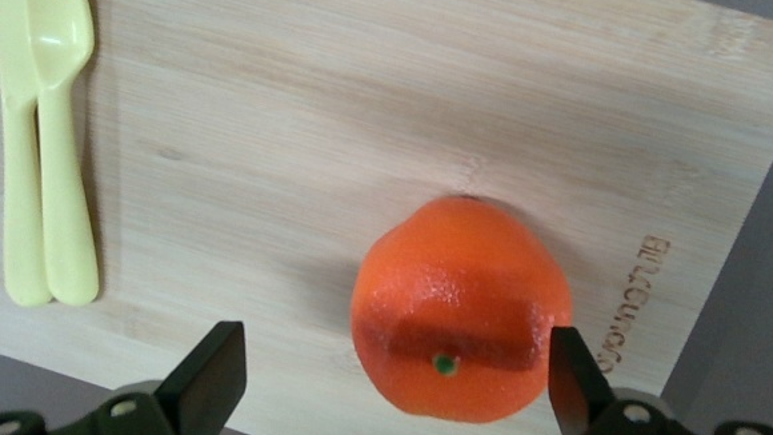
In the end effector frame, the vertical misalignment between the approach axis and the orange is twenty-one millimetres up.
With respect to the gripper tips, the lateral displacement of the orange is nineteen millimetres right.
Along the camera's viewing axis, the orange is one hundred fifty-six millimetres out.
